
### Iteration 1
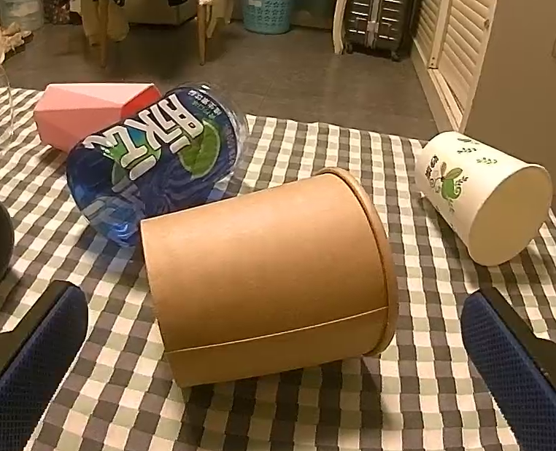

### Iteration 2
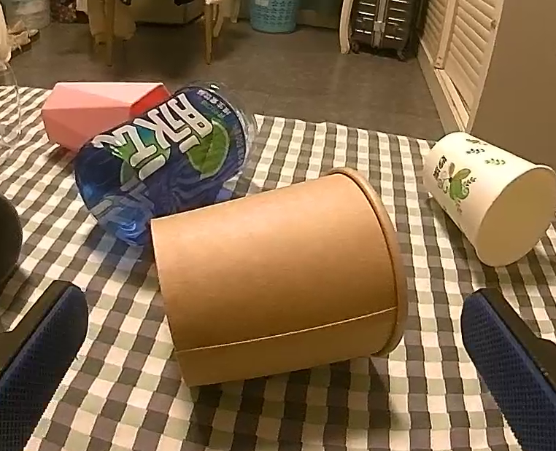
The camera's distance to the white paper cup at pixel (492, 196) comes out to 23.2 cm.
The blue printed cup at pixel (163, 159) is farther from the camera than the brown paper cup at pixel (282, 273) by 6.6 cm.
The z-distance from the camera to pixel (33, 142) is 33.1 cm.
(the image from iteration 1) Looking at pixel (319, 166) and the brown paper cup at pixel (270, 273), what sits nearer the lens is the brown paper cup at pixel (270, 273).
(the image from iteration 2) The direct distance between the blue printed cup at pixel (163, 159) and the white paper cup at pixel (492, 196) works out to 18.0 cm.
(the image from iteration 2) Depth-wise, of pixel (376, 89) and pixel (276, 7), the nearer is pixel (376, 89).
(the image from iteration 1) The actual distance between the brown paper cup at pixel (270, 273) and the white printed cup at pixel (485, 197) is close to 14.4 cm.
